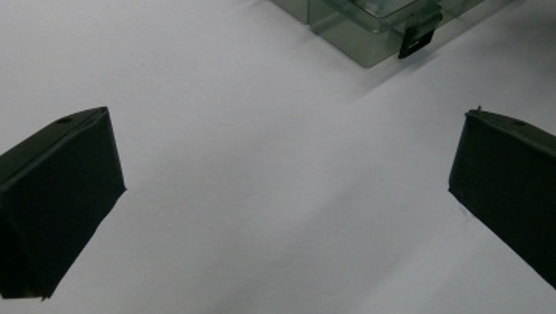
<question>Between the surface at (383,30) and the surface at (335,144), what's the distance?</question>
<answer>7.4 centimeters</answer>
<question>Depth estimate for the surface at (487,102), please.</question>
<answer>21.0 centimeters</answer>
<question>depth from camera for the surface at (383,30)</question>
<answer>20.1 centimeters</answer>
<question>The surface at (54,175) and the surface at (143,112): which one is nearer to the camera?</question>
<answer>The surface at (54,175)</answer>
<question>quick q: the surface at (358,187) under 30 centimeters from the cam?</question>
<answer>Yes</answer>
<question>does the camera sit more than 27 centimeters from the surface at (276,246)</question>
<answer>No</answer>
<question>Please compute the straight-line distance between the surface at (276,246) and the surface at (487,102).</question>
<answer>15.7 centimeters</answer>
